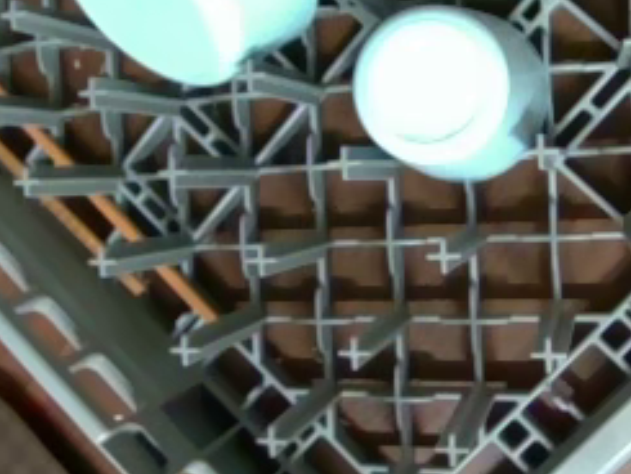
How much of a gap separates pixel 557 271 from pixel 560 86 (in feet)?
0.281

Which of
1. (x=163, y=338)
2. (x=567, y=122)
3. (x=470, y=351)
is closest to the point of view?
(x=567, y=122)

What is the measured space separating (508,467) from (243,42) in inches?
9.23

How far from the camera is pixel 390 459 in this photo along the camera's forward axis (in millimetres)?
424

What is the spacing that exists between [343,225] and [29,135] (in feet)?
0.617

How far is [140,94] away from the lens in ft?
1.371

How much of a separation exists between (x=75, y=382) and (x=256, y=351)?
96 millimetres

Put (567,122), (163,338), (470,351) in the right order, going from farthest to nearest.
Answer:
(163,338) → (470,351) → (567,122)

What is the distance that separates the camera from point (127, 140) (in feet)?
1.472

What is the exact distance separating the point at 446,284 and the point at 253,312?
0.326 ft

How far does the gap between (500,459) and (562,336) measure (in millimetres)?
71

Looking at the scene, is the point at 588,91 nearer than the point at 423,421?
Yes

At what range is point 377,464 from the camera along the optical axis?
425 millimetres

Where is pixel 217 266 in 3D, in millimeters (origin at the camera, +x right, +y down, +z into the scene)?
(-51, 15, 442)

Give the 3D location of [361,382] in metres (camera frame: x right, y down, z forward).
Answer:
(0.024, 0.073, 0.421)

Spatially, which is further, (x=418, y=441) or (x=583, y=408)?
(x=418, y=441)

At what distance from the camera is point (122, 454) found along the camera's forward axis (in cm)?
36.7

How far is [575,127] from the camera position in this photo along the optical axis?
37.9 centimetres

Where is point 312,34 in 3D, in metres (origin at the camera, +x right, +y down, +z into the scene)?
(-0.001, -0.100, 0.410)

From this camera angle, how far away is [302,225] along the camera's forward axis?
42.8 centimetres

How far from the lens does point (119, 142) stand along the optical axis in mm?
448

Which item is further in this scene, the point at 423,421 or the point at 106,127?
the point at 106,127

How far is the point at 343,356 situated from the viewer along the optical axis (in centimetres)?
42.5
